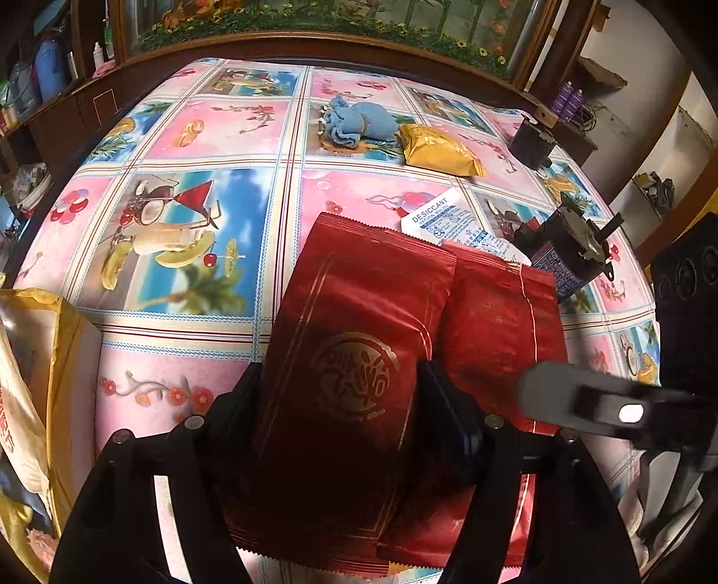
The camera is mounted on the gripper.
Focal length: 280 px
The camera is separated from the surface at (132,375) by 10.7 cm.
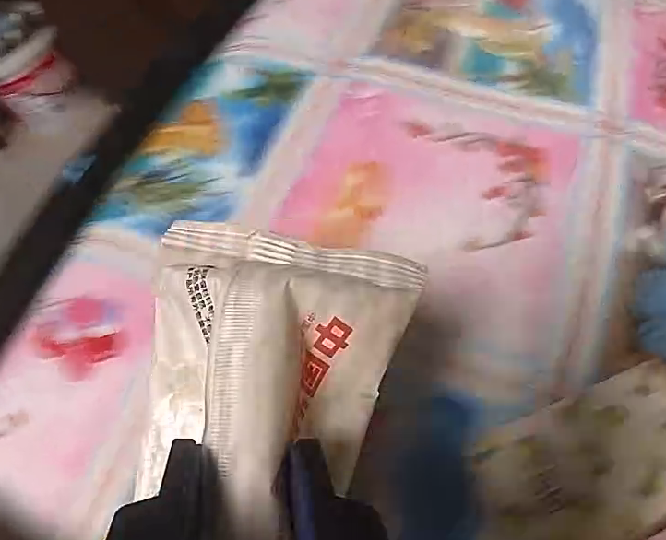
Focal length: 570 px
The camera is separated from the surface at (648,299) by 18.2 cm.
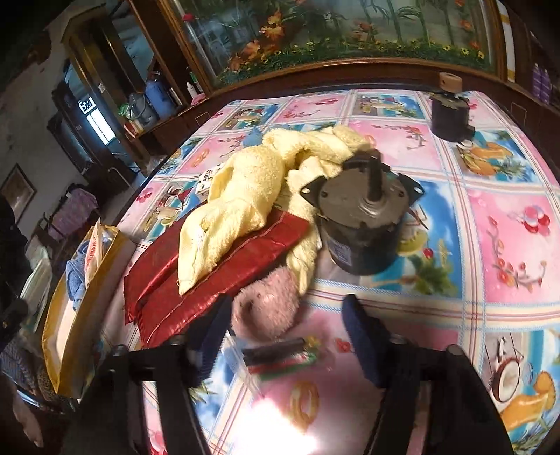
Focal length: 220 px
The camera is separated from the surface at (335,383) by 11.3 cm.
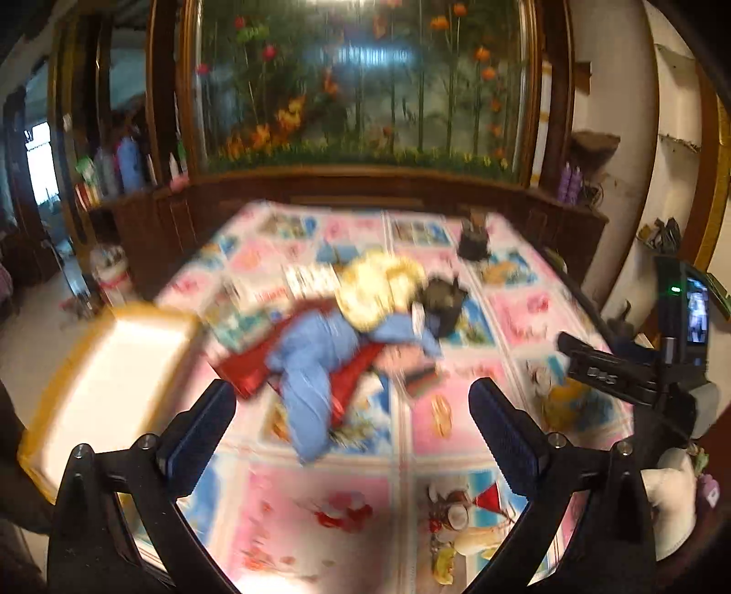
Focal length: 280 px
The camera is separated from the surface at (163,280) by 46.7 cm.
